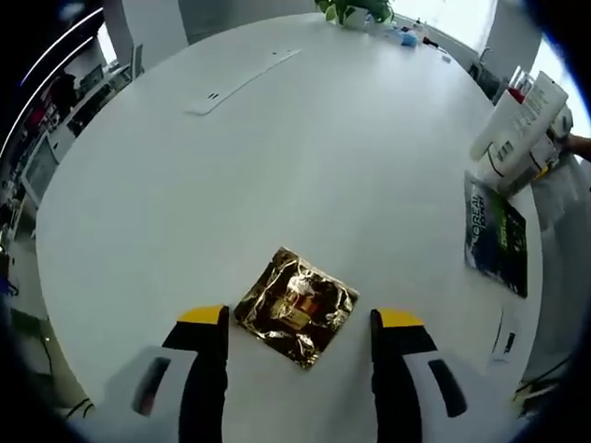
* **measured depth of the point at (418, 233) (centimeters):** 14.0
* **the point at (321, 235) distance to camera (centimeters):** 14.2
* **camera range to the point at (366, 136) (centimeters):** 18.4
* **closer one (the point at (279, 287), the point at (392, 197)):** point at (279, 287)
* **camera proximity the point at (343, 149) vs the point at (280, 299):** point at (280, 299)
